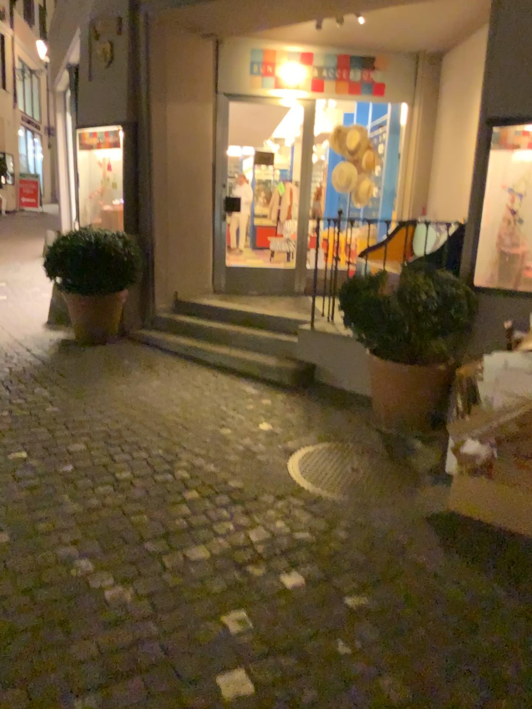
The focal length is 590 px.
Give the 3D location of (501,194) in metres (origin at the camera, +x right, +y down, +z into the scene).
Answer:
(1.44, -0.93, 3.57)

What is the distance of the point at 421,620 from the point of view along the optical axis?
80.6 inches

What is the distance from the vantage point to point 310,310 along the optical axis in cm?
472

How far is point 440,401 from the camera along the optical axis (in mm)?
3713

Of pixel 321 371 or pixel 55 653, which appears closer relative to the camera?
pixel 55 653

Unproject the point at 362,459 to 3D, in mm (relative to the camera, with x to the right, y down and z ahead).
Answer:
(556, 641, 3318)

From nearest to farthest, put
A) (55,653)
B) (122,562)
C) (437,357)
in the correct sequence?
(55,653) < (122,562) < (437,357)

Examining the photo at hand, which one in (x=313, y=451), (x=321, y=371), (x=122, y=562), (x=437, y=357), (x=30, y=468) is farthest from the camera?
(x=321, y=371)

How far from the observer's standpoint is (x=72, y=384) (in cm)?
402

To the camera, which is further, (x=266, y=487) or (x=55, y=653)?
(x=266, y=487)

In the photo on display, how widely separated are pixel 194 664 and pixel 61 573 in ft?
2.18

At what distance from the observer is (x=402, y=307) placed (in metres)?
3.71

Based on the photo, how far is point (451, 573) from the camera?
2.32 meters

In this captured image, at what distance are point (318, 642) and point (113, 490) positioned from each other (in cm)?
127

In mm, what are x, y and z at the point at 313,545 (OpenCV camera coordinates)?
(200, 827, 2434)

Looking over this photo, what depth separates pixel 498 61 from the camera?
3.34 meters

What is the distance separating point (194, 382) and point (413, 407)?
1.64m

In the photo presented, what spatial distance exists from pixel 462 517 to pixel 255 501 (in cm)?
97

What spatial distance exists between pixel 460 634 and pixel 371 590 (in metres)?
0.34

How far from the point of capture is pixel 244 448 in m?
3.36

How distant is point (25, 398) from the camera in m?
3.74

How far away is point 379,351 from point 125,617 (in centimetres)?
231

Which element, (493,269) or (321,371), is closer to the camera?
(493,269)
